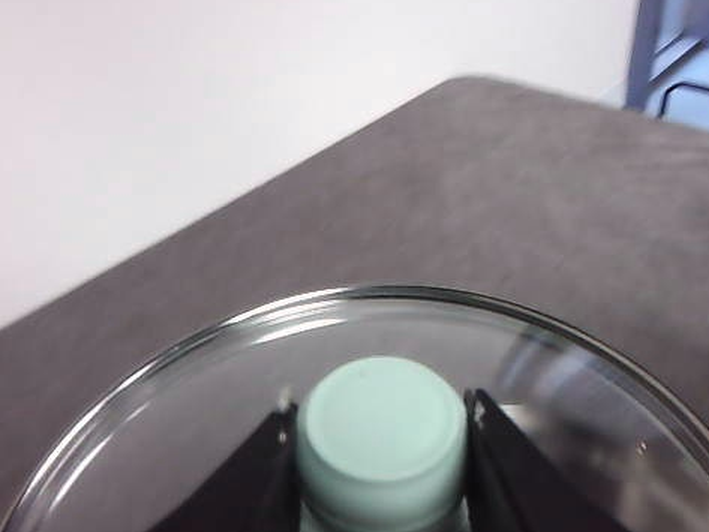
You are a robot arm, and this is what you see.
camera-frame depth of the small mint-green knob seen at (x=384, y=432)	109 mm
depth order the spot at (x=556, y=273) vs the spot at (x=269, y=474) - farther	the spot at (x=556, y=273)
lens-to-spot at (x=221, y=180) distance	680 mm
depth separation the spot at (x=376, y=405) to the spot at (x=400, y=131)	689 mm
